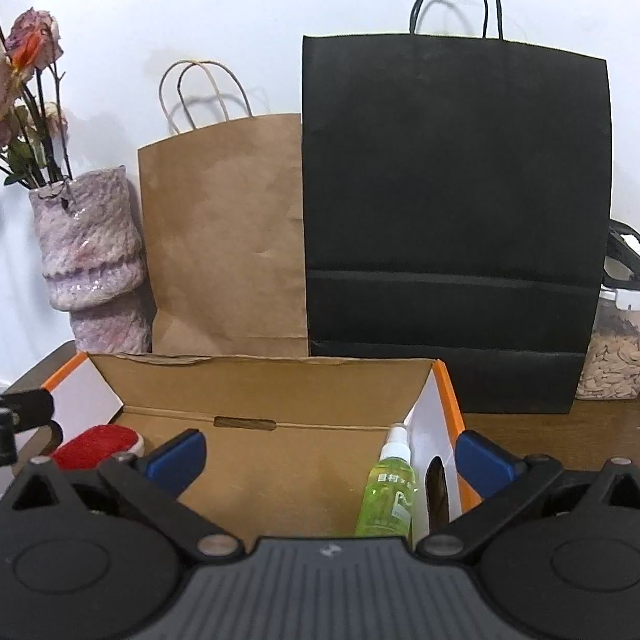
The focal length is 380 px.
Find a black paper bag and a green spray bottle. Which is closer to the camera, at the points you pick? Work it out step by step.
Black paper bag: at (455, 218), depth ≈ 27.6 cm
Green spray bottle: at (388, 491), depth ≈ 23.1 cm
Comparison: 23.1 < 27.6
Closer to the camera: green spray bottle
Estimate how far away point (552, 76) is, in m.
0.206
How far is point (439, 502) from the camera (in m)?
0.205
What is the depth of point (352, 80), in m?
0.245
